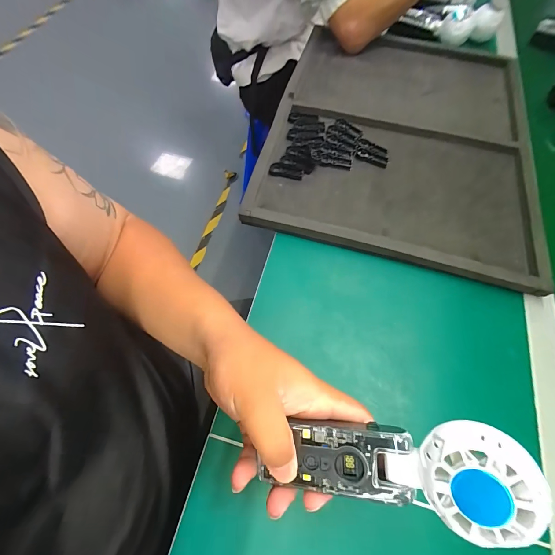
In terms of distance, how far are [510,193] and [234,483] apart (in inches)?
21.75

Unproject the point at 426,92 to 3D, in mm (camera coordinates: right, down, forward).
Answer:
(299, -371, 612)

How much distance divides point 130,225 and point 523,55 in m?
0.979

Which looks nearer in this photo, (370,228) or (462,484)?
(462,484)

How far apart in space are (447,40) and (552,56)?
291 millimetres

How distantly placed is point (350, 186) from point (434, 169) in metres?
0.149

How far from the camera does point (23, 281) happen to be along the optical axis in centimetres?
18.3

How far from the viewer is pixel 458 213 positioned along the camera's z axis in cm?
46.3

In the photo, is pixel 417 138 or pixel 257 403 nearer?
pixel 257 403

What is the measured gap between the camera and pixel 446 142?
1.717ft

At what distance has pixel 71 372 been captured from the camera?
0.210 metres

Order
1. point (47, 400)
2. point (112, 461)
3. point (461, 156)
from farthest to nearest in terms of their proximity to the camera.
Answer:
point (461, 156), point (112, 461), point (47, 400)

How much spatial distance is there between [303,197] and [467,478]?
0.378 m

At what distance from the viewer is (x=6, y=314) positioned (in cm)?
17.4

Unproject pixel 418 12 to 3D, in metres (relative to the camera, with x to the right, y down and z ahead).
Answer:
(0.322, -0.605, 0.698)

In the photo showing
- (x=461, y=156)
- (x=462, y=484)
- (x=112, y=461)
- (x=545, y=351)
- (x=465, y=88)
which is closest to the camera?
(x=462, y=484)

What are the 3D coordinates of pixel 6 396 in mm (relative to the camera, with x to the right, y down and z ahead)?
(-163, 72, 171)

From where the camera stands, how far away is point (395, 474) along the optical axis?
7.84 inches

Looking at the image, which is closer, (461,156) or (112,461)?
(112,461)

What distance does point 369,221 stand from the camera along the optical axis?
0.438 meters

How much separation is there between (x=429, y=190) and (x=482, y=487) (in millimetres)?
421

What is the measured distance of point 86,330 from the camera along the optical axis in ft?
0.743

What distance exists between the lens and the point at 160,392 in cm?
32.4
